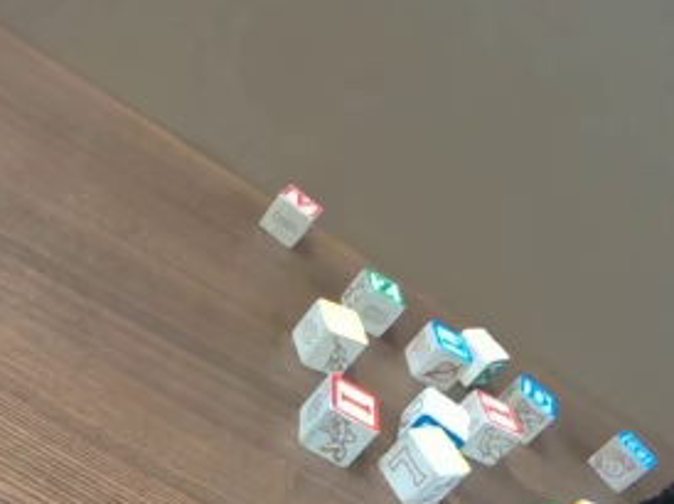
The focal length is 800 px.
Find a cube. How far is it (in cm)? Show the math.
Pixel: (340, 414)
Edges: (314, 451), (364, 390)
Span in pixels = √((364 - 314)² + (451 - 390)²) = 79 px
Actual span ≈ 4.1 cm
Distance from the camera = focal length · actual span / span in pixels = 800 · 4.1 / 79 = 41.5 cm
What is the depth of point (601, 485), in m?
0.569
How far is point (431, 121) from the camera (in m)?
0.600
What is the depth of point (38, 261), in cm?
40.6
